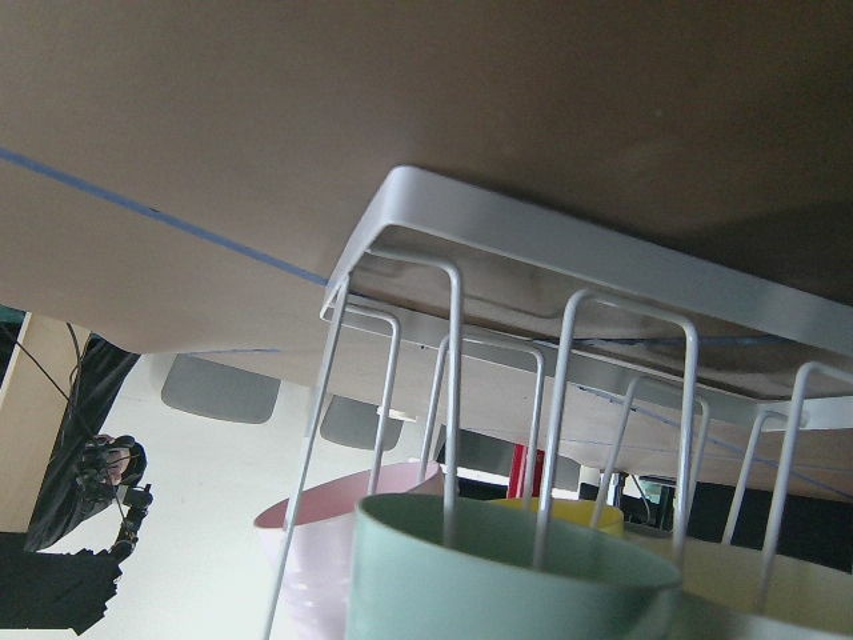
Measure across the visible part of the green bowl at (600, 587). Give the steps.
Actual size ~ 7.6 cm
Edges: (353, 567), (675, 567)
Size in the image = 675 - 353 = 322 px
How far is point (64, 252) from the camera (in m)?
0.290
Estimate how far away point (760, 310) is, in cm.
16.3
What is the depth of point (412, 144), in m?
0.132
